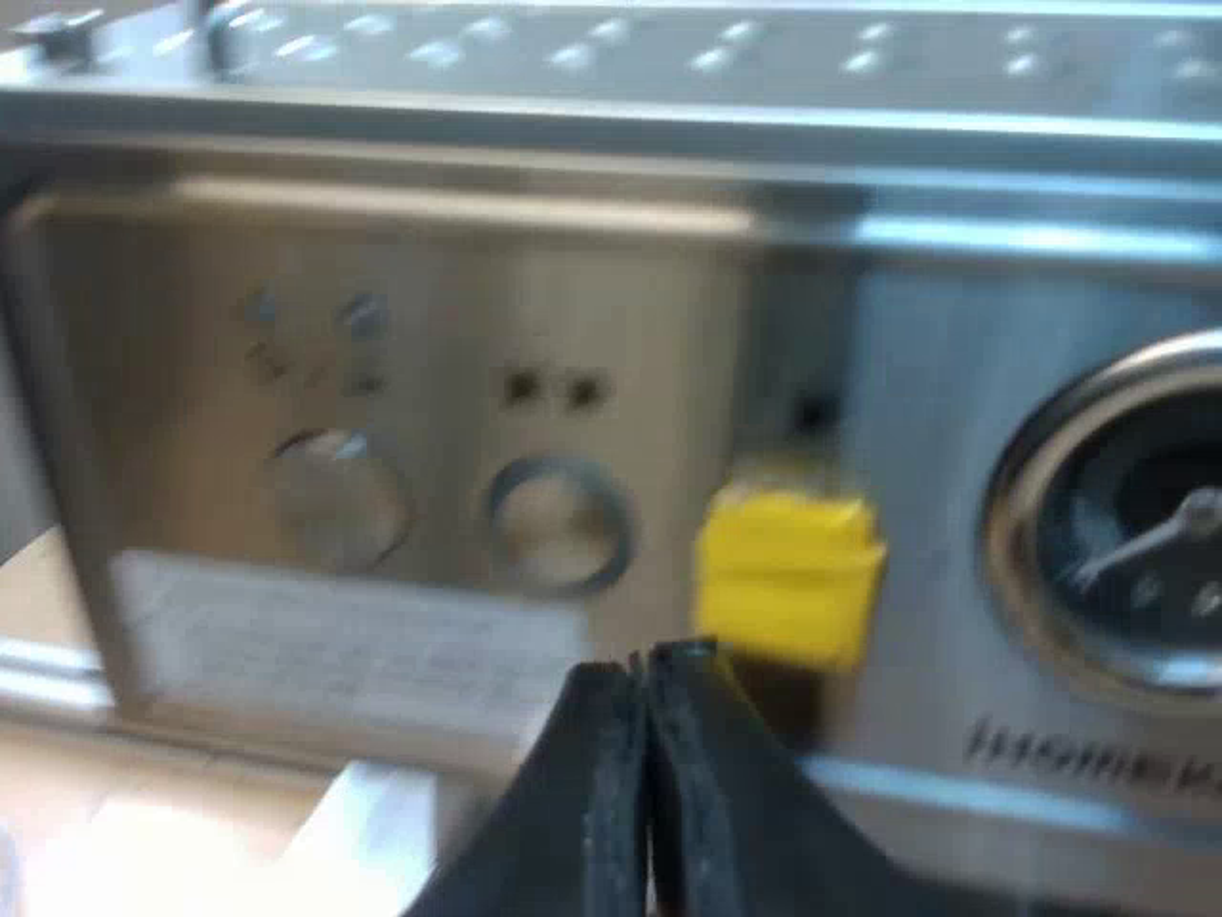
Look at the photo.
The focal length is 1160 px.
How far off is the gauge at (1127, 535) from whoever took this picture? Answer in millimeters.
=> 134 millimeters.
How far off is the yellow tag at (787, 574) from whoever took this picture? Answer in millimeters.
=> 143 millimeters.
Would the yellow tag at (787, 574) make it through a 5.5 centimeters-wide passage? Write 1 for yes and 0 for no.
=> 1
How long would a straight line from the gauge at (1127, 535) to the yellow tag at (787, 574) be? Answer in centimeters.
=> 3.9 centimeters.
